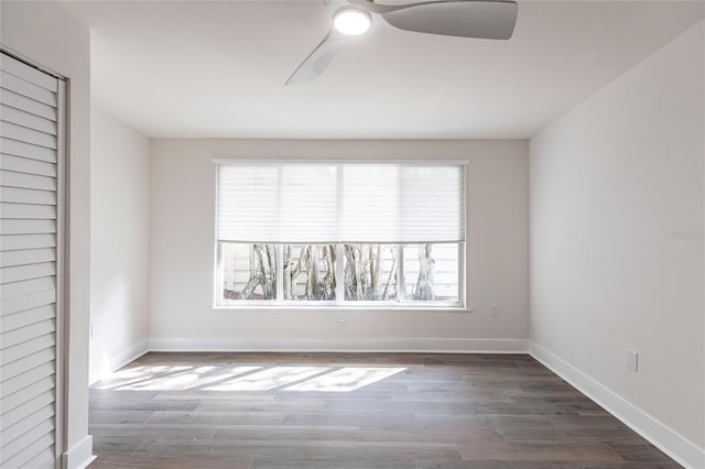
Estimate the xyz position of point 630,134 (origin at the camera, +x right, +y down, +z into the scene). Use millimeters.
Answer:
(1865, -668, 2670)

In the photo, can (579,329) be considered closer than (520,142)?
Yes

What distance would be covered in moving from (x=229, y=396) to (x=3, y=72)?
97.4 inches

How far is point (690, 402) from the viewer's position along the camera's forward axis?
2168mm

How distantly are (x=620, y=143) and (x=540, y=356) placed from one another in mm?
2261

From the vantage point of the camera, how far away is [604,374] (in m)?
2.98

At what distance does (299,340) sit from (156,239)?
1919 millimetres

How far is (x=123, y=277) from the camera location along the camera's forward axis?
389cm

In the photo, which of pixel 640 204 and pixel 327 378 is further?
pixel 327 378

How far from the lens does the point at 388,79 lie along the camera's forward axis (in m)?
2.78

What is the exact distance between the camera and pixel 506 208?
4367mm

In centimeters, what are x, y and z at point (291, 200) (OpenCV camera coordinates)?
(-67, -37, 439)

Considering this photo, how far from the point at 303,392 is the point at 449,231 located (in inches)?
90.6

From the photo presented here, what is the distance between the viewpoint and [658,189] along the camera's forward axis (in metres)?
2.41

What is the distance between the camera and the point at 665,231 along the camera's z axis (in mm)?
2350

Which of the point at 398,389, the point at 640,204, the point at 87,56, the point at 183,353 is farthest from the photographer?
the point at 183,353

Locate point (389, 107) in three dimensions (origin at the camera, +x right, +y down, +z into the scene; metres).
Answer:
(0.31, -1.06, 3.33)

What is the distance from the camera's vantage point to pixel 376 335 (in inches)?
172

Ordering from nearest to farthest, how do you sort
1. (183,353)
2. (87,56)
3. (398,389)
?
(87,56), (398,389), (183,353)

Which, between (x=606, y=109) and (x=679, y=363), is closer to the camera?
(x=679, y=363)

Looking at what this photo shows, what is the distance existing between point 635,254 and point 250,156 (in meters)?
3.60

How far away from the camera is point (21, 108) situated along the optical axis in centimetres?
178

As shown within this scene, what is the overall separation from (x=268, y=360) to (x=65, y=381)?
216cm
